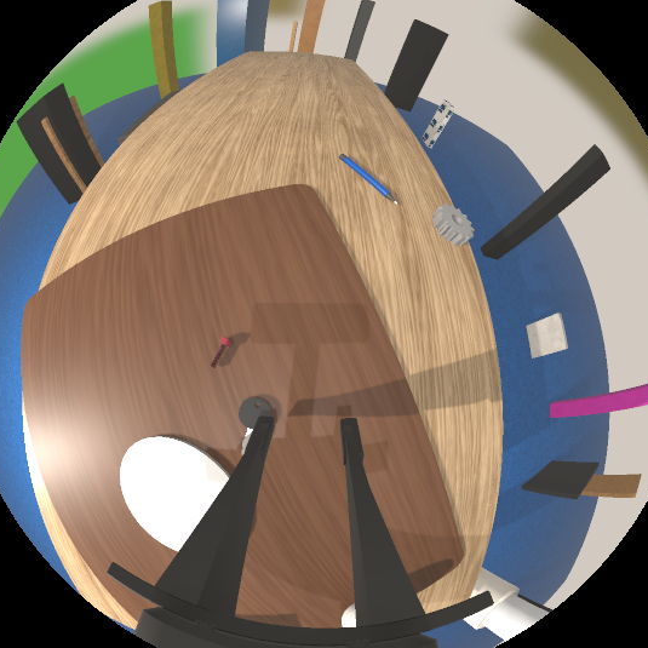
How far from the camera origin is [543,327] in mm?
966

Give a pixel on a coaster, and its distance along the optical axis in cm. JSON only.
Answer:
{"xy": [170, 487], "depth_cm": 10.1}

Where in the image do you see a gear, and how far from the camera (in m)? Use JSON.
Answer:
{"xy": [449, 227], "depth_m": 0.197}

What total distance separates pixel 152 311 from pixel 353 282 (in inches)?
6.05

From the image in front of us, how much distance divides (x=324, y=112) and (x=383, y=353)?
1.257 ft

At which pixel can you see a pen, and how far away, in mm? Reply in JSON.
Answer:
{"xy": [367, 177], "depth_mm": 209}

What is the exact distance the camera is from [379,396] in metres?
0.15

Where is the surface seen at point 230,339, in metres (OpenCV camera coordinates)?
(-0.061, 0.011, 0.143)

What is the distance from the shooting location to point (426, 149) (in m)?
1.51

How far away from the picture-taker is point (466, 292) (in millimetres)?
195

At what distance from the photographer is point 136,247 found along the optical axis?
5.76 inches

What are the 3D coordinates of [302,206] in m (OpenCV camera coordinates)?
(-0.019, -0.103, 0.184)

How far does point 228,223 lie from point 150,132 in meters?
0.30

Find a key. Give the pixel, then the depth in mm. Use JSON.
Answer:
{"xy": [251, 414], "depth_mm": 129}

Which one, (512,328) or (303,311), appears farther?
(512,328)

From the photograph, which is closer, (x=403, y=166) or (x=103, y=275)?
(x=103, y=275)

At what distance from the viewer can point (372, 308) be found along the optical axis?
0.17 meters

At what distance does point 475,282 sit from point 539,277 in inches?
80.80

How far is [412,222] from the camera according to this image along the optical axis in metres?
0.21

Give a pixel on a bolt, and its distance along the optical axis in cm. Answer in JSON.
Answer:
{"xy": [221, 350], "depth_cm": 13.5}

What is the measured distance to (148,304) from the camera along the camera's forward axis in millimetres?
137

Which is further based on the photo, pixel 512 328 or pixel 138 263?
pixel 512 328
